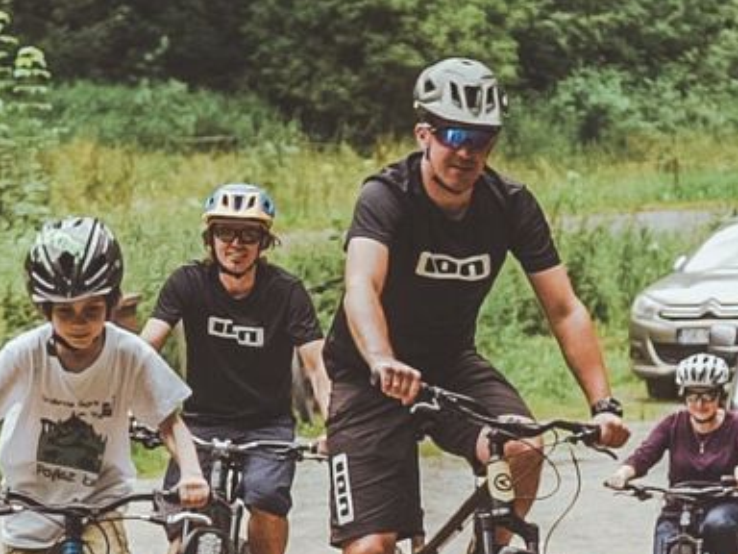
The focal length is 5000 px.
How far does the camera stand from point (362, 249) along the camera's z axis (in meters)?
13.4

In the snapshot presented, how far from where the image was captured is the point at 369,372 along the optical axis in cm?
1380

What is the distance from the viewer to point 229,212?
18.8m

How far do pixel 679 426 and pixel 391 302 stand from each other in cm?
681

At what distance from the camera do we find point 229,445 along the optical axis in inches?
682

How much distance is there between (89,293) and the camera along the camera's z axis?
14.1 m

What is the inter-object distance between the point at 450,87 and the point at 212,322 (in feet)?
18.2

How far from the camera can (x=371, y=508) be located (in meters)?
13.7

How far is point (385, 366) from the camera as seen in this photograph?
12.7 m

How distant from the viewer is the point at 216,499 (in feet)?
57.3

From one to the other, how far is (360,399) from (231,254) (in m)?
5.01

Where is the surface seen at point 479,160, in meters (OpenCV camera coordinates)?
(0.30, -0.31, 13.54)

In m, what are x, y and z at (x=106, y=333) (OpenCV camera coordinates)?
(-0.76, 0.16, 14.52)

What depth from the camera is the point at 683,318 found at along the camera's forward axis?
42.4m

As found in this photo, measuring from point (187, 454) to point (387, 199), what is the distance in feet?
3.93

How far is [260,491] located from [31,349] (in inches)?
145

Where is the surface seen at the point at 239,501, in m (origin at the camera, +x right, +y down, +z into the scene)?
(-0.46, 0.80, 17.80)
